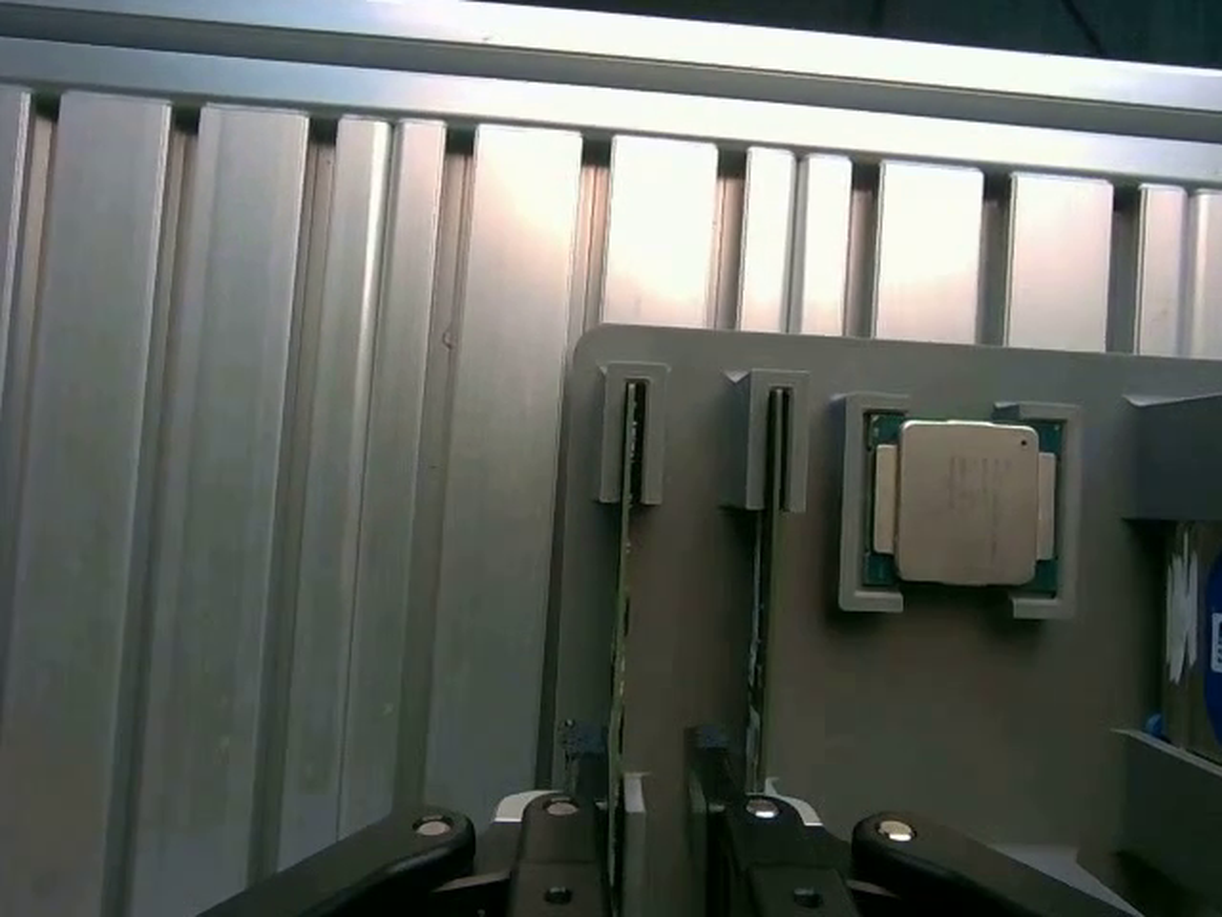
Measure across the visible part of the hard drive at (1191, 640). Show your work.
Actual size: about 6.0 cm
Edge pixels: (1191, 522), (1191, 749)
Apparent size = 749 - 522 = 227 px
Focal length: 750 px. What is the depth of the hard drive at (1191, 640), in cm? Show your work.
Depth = focal length * actual size / apparent size = 750 * 6.0 / 227 = 19.8 cm
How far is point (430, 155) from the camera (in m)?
0.217
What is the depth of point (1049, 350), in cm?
21.5
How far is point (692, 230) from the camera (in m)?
0.219
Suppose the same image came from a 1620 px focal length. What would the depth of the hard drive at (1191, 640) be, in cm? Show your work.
Depth = focal length * actual size / apparent size = 1620 * 6.0 / 227 = 42.8 cm
